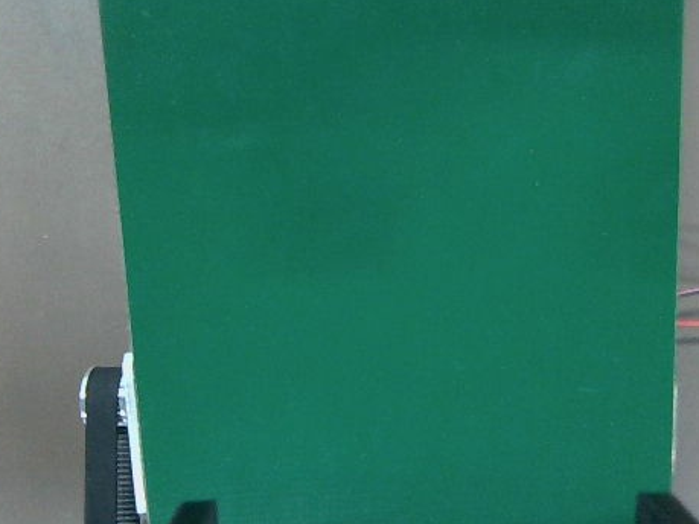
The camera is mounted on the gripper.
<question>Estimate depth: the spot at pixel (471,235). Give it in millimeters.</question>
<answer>187mm from the camera.</answer>
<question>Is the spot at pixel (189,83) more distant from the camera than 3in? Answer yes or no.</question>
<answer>yes</answer>
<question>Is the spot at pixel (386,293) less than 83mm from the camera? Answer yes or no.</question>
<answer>no</answer>
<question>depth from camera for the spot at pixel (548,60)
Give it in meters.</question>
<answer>Its depth is about 0.180m.</answer>
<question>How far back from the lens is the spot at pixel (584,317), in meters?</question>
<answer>About 0.190m.</answer>
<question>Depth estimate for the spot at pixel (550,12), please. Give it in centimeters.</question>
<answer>Estimated at 17.8cm.</answer>
